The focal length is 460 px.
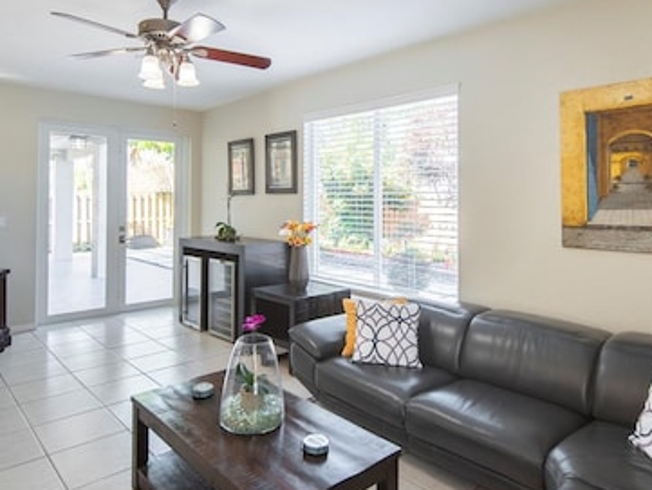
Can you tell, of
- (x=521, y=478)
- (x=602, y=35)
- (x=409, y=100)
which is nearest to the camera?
(x=521, y=478)

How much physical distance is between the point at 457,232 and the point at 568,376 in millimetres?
1272

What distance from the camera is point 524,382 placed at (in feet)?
8.53

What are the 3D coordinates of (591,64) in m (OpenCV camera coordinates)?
(1.59, -1.09, 2.62)

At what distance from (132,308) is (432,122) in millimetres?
4461

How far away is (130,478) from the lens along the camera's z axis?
2576mm

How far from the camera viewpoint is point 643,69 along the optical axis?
243cm

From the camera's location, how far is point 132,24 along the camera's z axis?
119 inches

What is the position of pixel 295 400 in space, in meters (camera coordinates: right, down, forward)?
(-0.15, 0.76, 2.43)

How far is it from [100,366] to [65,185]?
2.49 m

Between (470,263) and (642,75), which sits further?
(470,263)

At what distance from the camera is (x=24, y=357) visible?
14.4 feet

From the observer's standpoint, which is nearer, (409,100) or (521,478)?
(521,478)

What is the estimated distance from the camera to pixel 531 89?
2.89 m

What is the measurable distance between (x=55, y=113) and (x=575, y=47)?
17.0ft

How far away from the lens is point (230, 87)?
489cm

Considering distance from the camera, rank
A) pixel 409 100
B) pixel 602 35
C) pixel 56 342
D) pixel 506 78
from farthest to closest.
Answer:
pixel 56 342 → pixel 409 100 → pixel 506 78 → pixel 602 35

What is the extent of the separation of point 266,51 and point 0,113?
314 centimetres

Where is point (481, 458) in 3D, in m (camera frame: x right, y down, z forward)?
(0.72, 0.96, 2.24)

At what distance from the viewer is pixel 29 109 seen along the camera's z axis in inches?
194

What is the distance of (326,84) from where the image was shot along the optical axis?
435cm

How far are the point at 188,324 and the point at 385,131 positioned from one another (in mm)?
3143

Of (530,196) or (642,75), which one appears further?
(530,196)
